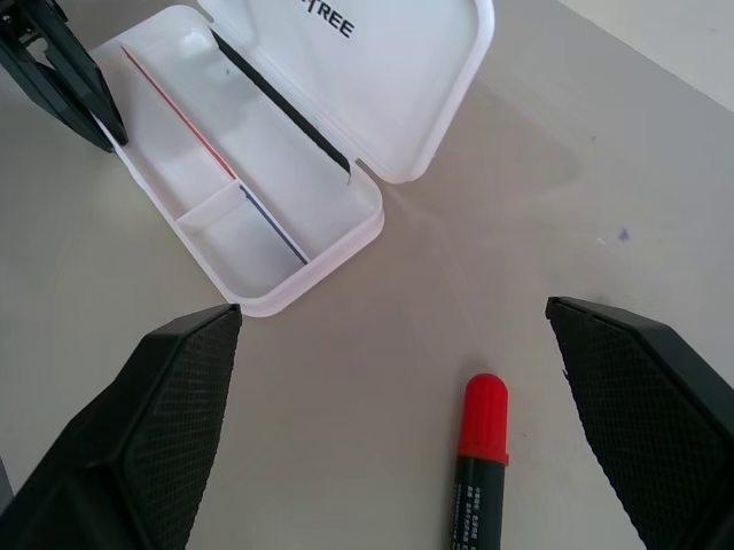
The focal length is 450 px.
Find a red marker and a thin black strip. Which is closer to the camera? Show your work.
Red marker: at (483, 458), depth ≈ 17.1 cm
Thin black strip: at (227, 50), depth ≈ 27.5 cm
Comparison: 17.1 < 27.5
Closer to the camera: red marker
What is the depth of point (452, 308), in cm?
20.7
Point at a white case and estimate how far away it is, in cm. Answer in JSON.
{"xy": [379, 71], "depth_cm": 20.4}
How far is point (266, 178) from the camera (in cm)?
23.9
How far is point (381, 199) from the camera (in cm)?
21.9
